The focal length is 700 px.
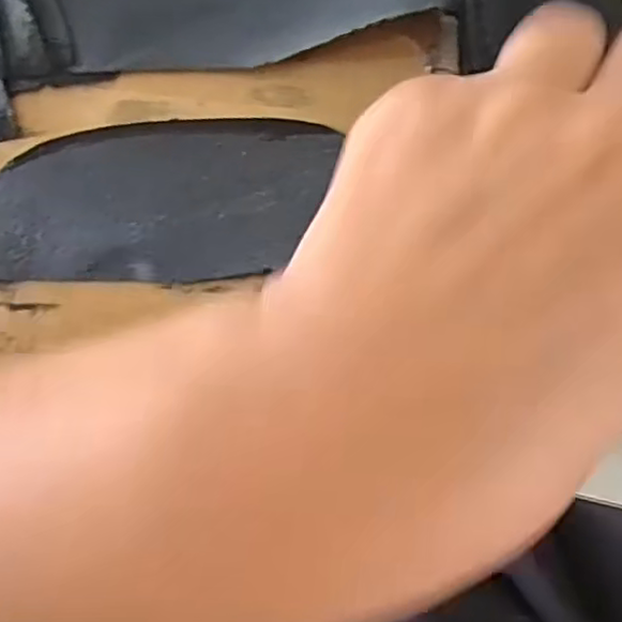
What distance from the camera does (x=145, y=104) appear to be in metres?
0.217

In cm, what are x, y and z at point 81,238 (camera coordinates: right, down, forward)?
(-6.5, -2.3, 21.6)

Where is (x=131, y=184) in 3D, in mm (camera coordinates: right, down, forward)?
(-51, -38, 210)

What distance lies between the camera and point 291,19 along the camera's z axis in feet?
0.644

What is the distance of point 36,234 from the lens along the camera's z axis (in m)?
0.222

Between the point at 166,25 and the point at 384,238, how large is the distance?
0.457 feet

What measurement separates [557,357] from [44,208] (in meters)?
0.171

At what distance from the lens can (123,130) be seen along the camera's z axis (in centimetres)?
21.7

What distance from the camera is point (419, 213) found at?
0.344ft

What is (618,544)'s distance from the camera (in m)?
0.341

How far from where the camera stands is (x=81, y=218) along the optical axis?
0.216 m

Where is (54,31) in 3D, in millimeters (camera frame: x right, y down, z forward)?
(-78, -87, 220)

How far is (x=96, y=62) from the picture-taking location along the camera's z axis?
21.7 centimetres

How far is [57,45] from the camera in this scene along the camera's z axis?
219 mm

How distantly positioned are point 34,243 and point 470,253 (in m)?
0.160

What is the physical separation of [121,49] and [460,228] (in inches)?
6.03
